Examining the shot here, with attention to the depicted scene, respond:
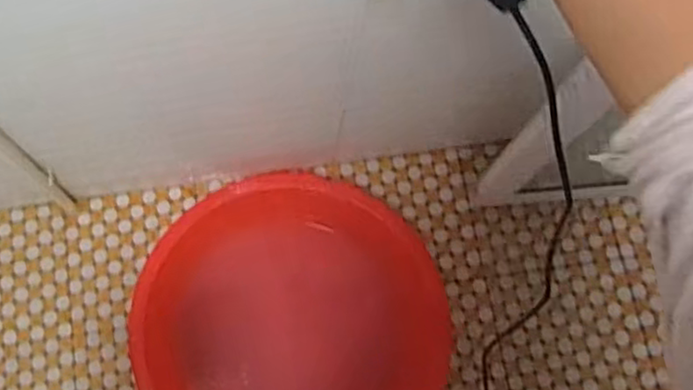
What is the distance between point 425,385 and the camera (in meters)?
1.383

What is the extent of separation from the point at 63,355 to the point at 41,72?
59.2 centimetres

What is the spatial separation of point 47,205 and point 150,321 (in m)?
0.411

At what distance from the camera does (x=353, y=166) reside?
1549 millimetres

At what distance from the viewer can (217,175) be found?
1.505 metres

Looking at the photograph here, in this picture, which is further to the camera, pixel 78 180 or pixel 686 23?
pixel 78 180

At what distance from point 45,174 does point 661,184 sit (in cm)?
115.6

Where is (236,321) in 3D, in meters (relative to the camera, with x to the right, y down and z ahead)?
(-0.223, 0.255, 1.343)

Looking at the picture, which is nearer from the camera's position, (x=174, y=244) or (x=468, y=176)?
(x=174, y=244)

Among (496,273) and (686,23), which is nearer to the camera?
(686,23)

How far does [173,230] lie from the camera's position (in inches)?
51.60

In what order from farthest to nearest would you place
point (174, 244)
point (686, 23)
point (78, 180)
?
point (78, 180), point (174, 244), point (686, 23)

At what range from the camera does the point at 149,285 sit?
1.271 metres

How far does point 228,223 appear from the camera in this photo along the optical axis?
1334mm

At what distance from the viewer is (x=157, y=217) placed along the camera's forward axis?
1462 mm

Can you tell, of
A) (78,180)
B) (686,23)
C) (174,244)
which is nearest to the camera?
(686,23)

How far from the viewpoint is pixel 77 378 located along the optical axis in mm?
1370

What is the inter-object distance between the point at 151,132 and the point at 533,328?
89.6 centimetres

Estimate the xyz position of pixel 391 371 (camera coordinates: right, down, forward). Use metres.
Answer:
(0.087, 0.356, 1.386)

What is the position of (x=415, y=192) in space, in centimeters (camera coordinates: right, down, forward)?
(14.5, -0.4, 152.0)

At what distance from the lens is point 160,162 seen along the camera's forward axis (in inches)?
57.91

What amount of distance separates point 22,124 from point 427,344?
94.0 cm

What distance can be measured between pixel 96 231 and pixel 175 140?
26.6 centimetres
